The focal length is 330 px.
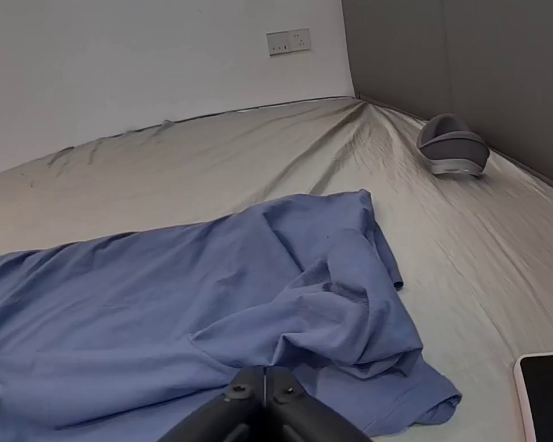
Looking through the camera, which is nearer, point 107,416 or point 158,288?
point 107,416

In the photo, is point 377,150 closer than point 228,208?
No

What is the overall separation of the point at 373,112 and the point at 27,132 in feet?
4.951

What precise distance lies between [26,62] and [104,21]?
1.400 feet

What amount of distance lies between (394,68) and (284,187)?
0.632 meters

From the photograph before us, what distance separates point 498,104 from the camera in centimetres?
49.2

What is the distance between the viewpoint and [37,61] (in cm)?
108.8

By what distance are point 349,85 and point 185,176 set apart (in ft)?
3.223

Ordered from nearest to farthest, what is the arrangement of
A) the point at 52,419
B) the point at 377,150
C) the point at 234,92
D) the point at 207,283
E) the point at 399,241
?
the point at 52,419
the point at 207,283
the point at 399,241
the point at 377,150
the point at 234,92

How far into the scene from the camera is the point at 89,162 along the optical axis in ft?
3.128

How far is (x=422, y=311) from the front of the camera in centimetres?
26.4

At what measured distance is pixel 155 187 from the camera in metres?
0.634

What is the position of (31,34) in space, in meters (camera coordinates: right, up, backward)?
(-1.077, 0.846, -1.021)

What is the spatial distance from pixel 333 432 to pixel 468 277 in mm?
284

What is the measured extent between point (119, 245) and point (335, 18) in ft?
4.189

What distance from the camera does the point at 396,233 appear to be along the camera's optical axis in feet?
1.227

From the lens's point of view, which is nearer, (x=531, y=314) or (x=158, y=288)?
(x=531, y=314)

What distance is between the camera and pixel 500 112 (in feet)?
1.612

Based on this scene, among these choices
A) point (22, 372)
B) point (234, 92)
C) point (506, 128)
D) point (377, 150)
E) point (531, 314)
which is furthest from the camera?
point (234, 92)

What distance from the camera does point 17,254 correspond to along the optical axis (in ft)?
1.349

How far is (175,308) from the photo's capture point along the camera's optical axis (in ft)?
0.978

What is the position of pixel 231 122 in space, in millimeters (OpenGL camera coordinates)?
(-152, 343, -1090)

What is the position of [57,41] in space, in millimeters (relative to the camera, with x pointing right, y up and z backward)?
(-941, 795, -1070)
